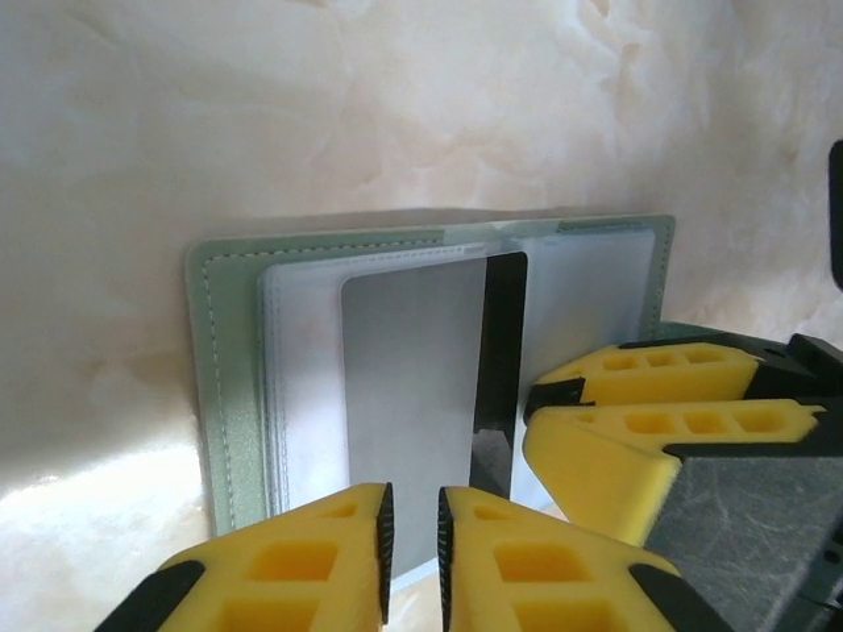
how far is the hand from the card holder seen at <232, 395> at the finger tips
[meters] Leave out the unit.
0.046
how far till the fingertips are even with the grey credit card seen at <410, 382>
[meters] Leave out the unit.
0.044
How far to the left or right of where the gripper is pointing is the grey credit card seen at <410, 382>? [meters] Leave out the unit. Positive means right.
-0.002
